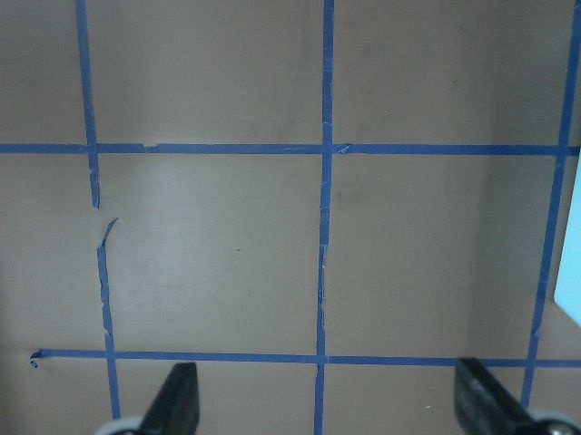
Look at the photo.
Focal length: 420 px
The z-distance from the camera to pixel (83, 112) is 434 mm.
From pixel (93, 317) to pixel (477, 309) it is 438 mm.
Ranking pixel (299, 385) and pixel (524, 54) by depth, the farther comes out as pixel (299, 385).
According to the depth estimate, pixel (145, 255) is 466 mm from the camera.
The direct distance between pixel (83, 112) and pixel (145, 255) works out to 163 mm.
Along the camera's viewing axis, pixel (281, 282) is 468 mm out.
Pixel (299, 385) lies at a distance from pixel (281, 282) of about 131 mm.
